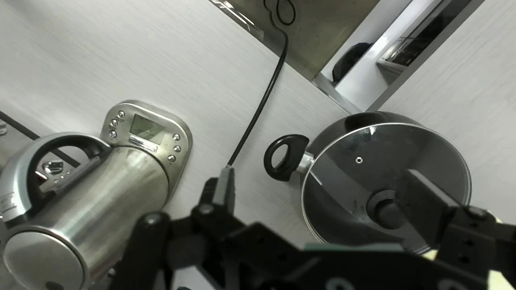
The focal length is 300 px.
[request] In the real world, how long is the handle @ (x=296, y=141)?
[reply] 77mm
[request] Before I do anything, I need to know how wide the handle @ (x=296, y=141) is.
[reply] 55mm
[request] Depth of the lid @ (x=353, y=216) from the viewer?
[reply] 581mm
